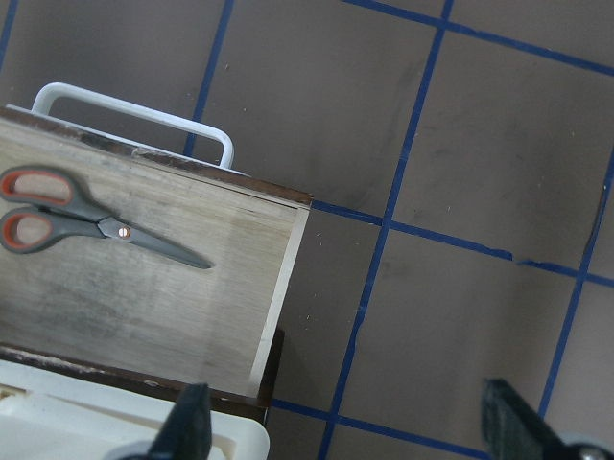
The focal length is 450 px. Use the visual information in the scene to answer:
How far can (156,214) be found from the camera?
15.81 inches

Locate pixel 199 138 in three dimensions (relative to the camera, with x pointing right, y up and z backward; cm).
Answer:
(-12.7, 10.9, -52.0)

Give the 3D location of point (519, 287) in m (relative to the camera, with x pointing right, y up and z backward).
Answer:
(0.250, -0.066, -0.527)

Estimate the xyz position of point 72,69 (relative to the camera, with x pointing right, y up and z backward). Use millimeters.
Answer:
(-274, 189, -517)

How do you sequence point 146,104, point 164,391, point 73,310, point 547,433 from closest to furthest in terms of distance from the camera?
point 547,433 < point 164,391 < point 73,310 < point 146,104

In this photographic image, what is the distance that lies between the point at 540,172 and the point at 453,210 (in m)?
0.111

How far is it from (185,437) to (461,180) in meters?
0.471

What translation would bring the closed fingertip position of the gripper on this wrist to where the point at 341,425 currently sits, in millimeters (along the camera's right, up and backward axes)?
(27, -176, -374)

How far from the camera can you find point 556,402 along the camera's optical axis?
533mm

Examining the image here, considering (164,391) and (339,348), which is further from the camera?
(339,348)

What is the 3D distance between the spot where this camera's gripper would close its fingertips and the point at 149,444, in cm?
16.6

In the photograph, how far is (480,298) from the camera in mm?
528

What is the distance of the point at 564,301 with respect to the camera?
20.78 inches

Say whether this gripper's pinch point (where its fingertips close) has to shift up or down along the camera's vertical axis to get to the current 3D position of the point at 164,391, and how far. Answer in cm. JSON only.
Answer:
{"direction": "down", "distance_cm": 5.4}

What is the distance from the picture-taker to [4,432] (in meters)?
0.255

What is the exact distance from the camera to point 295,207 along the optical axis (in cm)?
35.2

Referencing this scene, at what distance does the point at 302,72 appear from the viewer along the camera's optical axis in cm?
51.6

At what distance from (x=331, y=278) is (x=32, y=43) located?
1.456 ft

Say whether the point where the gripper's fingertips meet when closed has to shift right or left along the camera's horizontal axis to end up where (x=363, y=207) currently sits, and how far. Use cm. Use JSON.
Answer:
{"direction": "right", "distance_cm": 5.2}

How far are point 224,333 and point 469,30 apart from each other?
1.422ft

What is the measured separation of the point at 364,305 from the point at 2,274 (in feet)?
1.205

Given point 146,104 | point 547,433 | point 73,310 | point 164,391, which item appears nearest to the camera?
point 547,433

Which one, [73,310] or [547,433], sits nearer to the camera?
[547,433]

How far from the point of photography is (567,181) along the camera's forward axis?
52.2cm

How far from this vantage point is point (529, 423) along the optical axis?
0.116m

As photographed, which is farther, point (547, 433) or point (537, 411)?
point (537, 411)

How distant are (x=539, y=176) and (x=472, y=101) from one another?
119mm
